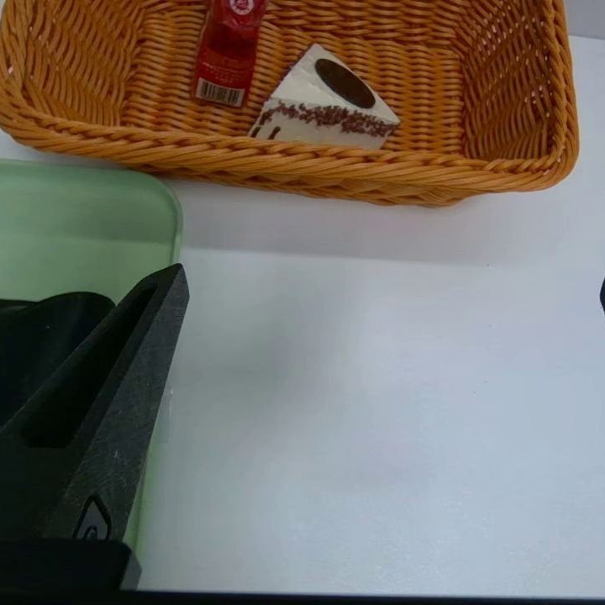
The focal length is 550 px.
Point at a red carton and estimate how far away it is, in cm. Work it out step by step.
Location: (227, 43)
Edge pixels: (200, 43), (256, 54)
Size in pixels = sqrt((256 - 200)^2 + (54 - 43)^2) = 57 px
Real size ≈ 3.1 cm
Distance from the camera = focal length * real size / size in pixels = 550 * 3.1 / 57 = 29.9 cm
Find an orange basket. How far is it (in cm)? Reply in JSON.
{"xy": [462, 60], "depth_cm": 38.6}
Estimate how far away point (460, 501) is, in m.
0.305
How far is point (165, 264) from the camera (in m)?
0.322
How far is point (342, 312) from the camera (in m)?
0.333
